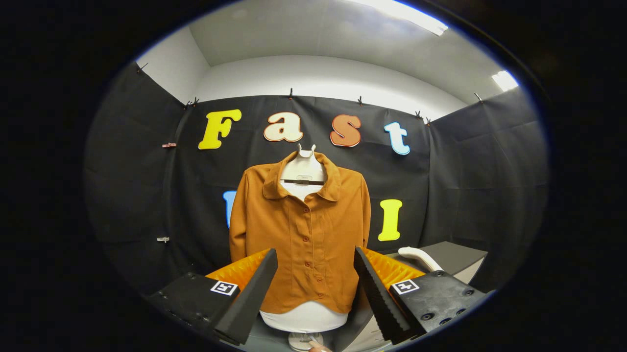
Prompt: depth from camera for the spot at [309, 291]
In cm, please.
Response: 39.0 cm

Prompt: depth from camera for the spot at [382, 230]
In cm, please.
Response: 94.7 cm

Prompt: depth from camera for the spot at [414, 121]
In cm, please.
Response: 106.5 cm

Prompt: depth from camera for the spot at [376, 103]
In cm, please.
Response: 115.3 cm

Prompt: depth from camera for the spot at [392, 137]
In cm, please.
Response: 101.9 cm

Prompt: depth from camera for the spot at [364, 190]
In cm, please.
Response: 49.9 cm

